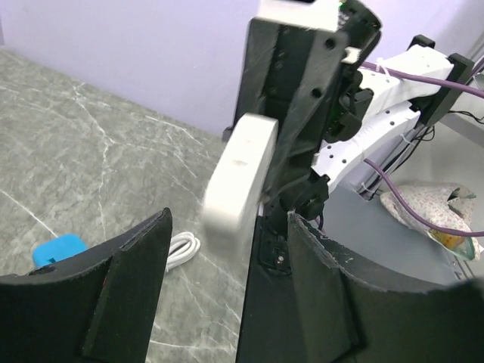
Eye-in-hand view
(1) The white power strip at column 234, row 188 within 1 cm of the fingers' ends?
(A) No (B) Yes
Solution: A
